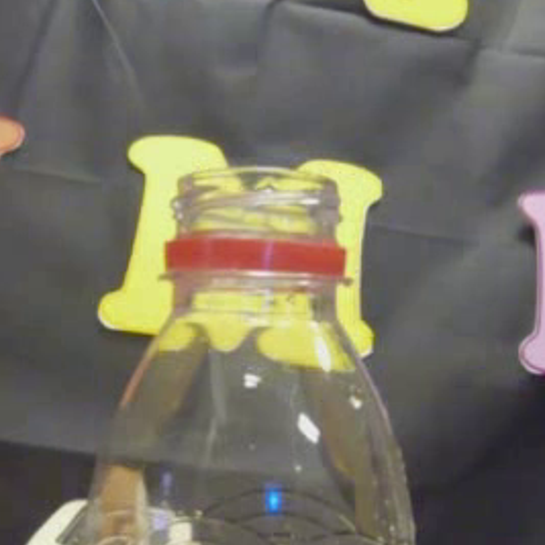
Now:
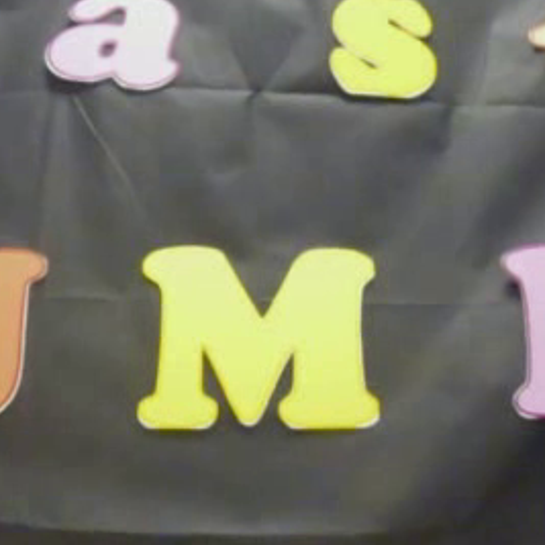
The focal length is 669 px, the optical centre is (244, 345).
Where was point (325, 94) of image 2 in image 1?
[350, 13]
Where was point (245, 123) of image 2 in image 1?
[263, 28]
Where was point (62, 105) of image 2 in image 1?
out of view
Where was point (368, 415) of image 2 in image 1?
[360, 345]
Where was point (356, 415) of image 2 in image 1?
[347, 343]
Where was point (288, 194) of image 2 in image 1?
[299, 102]
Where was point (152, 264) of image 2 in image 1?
[140, 150]
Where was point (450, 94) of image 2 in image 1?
[477, 36]
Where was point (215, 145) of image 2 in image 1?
[227, 44]
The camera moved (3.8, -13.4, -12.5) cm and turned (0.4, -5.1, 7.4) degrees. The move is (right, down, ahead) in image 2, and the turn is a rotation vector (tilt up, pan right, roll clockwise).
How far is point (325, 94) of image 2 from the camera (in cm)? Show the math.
Match in image 1: (350, 13)
Lens distortion: too large to triangulate
Depth by eye ~ 102.8 cm
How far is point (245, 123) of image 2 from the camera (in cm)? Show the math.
Match in image 1: (263, 28)
Lens distortion: too large to triangulate
Depth by eye ~ 101.5 cm
